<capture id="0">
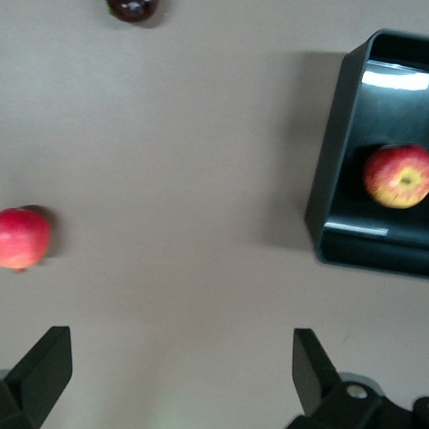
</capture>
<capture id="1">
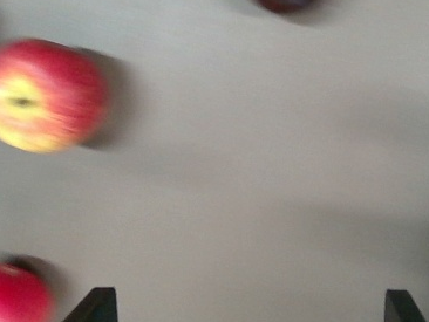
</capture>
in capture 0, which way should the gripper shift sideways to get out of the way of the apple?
Left
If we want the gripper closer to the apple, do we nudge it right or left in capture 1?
Left
